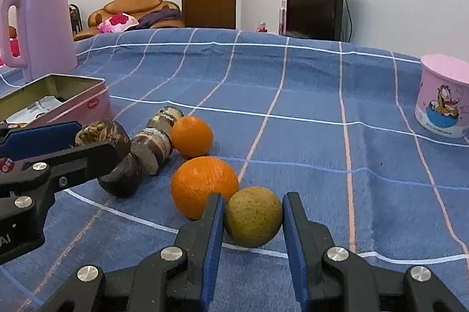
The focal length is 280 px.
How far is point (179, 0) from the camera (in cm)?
396.6
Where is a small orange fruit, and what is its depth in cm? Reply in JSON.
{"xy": [191, 136], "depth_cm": 23.6}
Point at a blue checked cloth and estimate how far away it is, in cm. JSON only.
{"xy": [407, 216], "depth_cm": 18.1}
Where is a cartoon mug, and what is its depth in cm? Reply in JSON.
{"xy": [453, 87], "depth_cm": 26.2}
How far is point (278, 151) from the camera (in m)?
0.259
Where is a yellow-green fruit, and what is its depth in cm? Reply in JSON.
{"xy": [253, 212], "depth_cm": 10.9}
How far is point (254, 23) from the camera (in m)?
3.656
